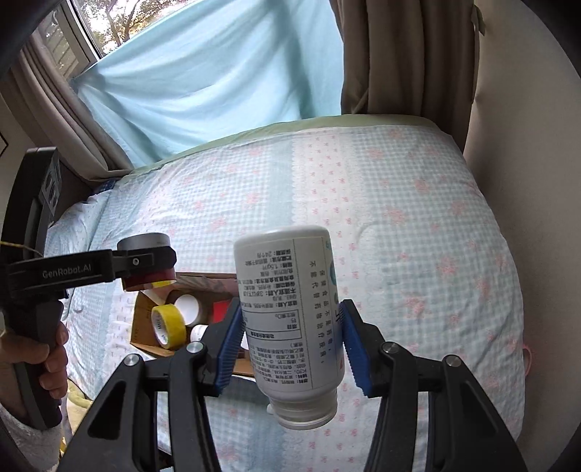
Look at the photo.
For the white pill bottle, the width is 4 cm.
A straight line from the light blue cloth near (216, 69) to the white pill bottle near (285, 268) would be 98 cm long.
